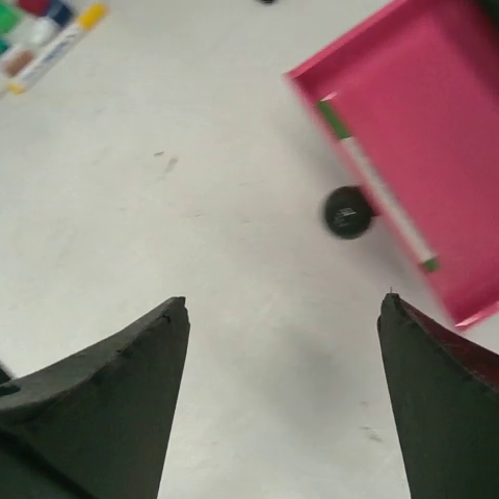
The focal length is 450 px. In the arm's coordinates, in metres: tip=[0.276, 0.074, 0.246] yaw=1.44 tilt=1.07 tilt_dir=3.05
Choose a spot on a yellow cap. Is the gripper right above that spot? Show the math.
Yellow cap: pixel (83, 20)
Going straight down, the gripper lands at: (309, 327)
Offset right in the picture ≈ -0.218 m
Offset up in the picture ≈ 0.300 m
Picture right, in the arm's axes = (cos(yaw), sin(yaw)) = (cos(1.44), sin(1.44)) = (0.130, 0.991)
Picture up, in the arm's axes = (-sin(yaw), cos(yaw)) = (-0.991, 0.130)
Move = offset right × picture right + offset up × picture up = -0.218 × (0.130, 0.991) + 0.300 × (-0.991, 0.130) = (-0.326, -0.177) m
Target = tip + move = (0.276, 0.074) + (-0.326, -0.177) = (-0.050, -0.103) m
Length of the move = √((-0.326)² + (-0.177)²) = 0.371 m
Lined up (within 0.02 m)? 0.371 ≥ 0.02, so no
